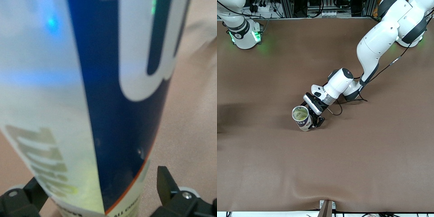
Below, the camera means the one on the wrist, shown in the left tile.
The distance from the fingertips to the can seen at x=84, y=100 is 0.12 metres.
